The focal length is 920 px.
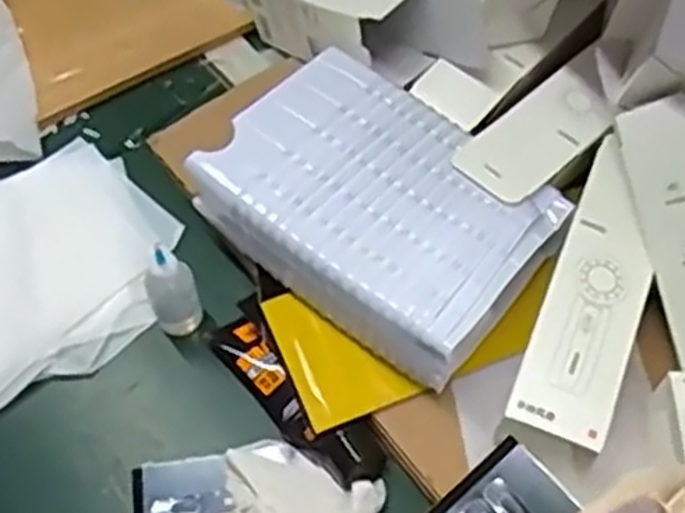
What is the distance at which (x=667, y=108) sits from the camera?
609mm

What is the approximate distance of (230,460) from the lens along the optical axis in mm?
644

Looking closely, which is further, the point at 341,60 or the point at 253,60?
the point at 253,60

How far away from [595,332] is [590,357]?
0.018 metres

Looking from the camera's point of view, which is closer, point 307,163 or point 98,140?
point 307,163

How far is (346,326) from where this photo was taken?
63.8 cm

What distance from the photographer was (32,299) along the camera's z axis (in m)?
0.696

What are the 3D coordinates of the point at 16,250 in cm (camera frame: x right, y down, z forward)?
(-25.1, -0.5, 71.7)

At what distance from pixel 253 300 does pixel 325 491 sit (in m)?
0.147

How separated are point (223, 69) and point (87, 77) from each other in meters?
0.119

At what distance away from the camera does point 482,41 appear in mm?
705

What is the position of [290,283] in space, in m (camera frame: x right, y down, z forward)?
(-0.037, 0.019, 0.655)

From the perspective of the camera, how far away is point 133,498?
633 millimetres

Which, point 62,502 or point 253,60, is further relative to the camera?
point 253,60

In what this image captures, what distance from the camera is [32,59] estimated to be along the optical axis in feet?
2.628

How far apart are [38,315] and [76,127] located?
190 mm

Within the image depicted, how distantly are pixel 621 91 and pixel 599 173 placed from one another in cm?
6.0

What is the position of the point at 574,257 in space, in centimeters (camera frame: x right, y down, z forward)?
(16.0, 0.0, 62.8)

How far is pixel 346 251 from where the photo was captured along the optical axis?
0.614 m

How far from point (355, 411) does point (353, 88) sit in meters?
0.237

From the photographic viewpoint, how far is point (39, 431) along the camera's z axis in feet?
2.149

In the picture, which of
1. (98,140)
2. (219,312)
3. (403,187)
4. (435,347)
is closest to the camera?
(435,347)

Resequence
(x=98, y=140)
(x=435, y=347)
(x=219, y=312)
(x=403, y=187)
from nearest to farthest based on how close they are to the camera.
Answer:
(x=435, y=347) < (x=403, y=187) < (x=219, y=312) < (x=98, y=140)
